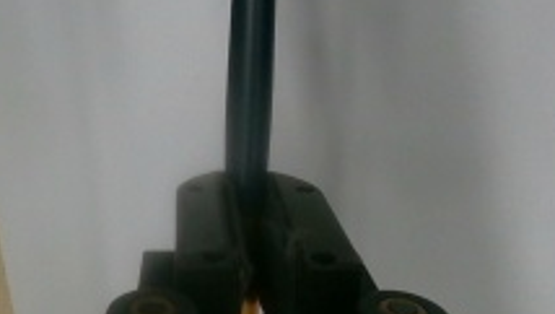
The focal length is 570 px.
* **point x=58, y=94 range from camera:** 20.2 cm
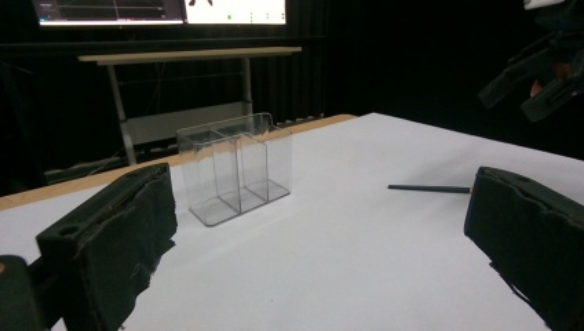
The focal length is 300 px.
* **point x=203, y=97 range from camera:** 209.5 cm
